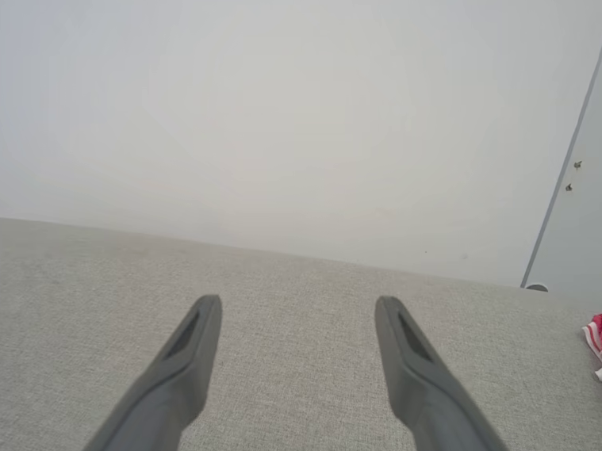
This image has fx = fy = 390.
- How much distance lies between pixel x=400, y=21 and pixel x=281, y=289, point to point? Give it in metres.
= 0.420
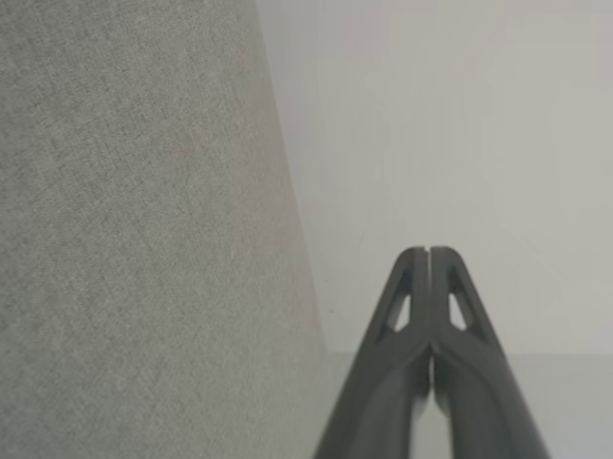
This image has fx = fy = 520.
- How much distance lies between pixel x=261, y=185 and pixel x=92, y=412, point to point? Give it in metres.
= 0.189
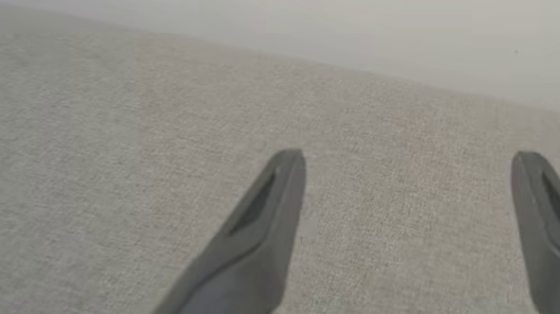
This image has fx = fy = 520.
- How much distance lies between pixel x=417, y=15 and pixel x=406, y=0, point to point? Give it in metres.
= 0.021
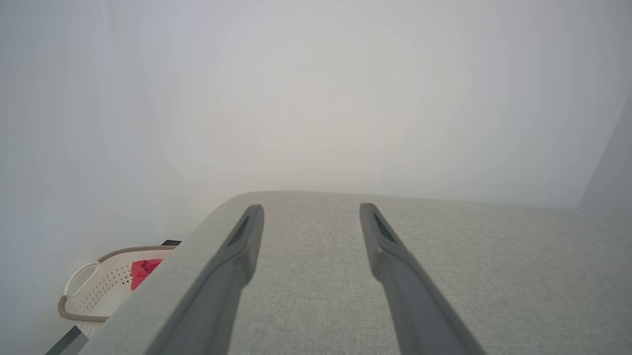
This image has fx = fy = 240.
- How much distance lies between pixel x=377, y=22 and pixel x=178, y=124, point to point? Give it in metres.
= 0.606
